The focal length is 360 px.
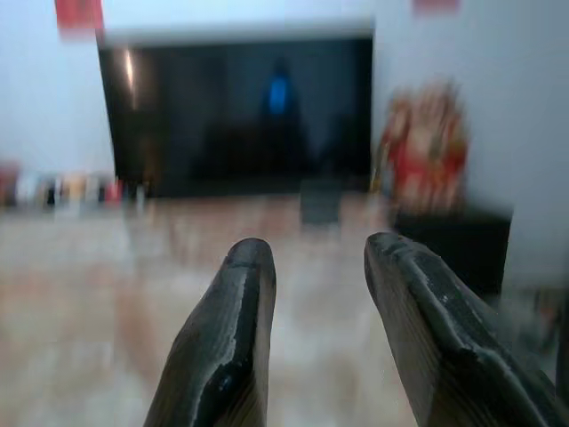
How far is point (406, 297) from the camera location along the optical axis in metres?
0.071

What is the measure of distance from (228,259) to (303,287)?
328mm

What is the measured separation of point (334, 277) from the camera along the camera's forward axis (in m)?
0.421

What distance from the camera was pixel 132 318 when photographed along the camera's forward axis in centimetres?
35.2

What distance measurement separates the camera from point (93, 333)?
0.331 meters

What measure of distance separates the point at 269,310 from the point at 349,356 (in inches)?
9.18

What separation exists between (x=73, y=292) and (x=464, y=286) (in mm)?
450

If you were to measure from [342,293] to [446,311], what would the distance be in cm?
33.3

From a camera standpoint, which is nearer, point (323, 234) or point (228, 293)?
point (228, 293)

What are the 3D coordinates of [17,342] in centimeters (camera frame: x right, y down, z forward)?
(-23.7, 11.7, 32.1)

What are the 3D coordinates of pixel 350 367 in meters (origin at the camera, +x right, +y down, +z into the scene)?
(0.051, 0.119, 0.273)

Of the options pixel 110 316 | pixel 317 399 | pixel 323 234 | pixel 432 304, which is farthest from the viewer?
pixel 323 234

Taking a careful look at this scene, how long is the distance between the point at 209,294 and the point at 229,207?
754 millimetres

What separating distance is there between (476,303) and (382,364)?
23.8 cm

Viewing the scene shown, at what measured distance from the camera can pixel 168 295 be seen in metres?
0.395

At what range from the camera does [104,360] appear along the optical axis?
0.292 metres

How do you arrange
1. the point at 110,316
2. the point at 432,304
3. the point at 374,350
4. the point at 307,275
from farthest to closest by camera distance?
the point at 307,275, the point at 110,316, the point at 374,350, the point at 432,304

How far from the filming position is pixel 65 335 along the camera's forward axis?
1.079 feet

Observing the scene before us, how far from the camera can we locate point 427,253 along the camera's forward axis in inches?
3.10

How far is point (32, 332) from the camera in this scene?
0.336 metres

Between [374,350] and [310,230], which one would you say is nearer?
[374,350]

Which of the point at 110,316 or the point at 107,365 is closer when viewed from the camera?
the point at 107,365

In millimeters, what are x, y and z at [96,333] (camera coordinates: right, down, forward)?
(-172, 112, 330)
